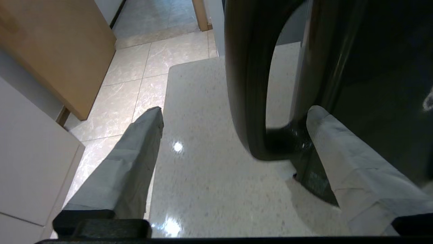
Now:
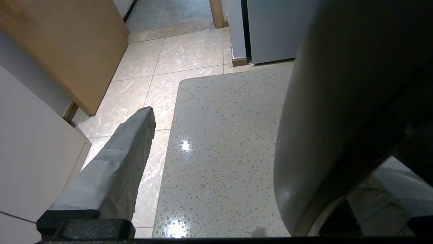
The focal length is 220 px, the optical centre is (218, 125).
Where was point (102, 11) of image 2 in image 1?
[89, 19]
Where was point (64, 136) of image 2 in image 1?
[58, 139]
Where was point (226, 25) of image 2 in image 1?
[211, 28]
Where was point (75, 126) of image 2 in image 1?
[68, 131]
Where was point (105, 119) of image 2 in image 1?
[97, 123]
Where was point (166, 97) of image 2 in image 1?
[156, 98]
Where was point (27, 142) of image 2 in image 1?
[23, 145]
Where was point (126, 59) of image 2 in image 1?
[115, 64]
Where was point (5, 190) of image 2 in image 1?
[4, 192]
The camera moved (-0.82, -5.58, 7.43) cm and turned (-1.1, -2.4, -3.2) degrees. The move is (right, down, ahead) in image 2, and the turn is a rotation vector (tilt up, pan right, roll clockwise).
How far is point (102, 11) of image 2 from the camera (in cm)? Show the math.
Match in image 1: (89, 19)
Lens distortion: small
Without the rotation = (89, 19) rotated by (1.1, 2.4, 3.2) degrees = (106, 10)
Parallax in x = 106 - 102 = 4 px, too small to triangulate
Estimated depth ~ 189.5 cm
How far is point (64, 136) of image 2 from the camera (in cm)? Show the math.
Match in image 1: (58, 139)
Lens distortion: small
Without the rotation = (58, 139) rotated by (1.1, 2.4, 3.2) degrees = (71, 126)
Parallax in y = 126 - 136 = -10 px
Pixels from centre = 126 - 125 = 1 px
Depth = (focal length * move down - pixels from centre * move ahead) / parallax = (220 * (-5.58) - 1 * 7.43) / (-10) = (-1227.6 - 7.43) / (-10) = -1235.03 / (-10) = 123.5 cm
